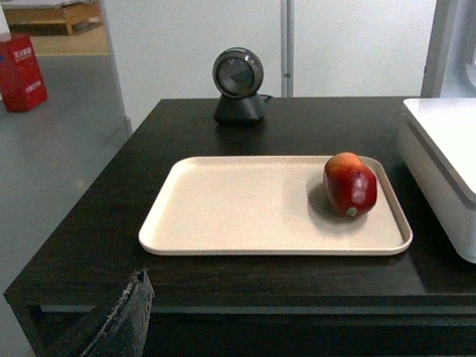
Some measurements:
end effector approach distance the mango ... 32.8cm
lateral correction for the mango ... right: 7.6cm
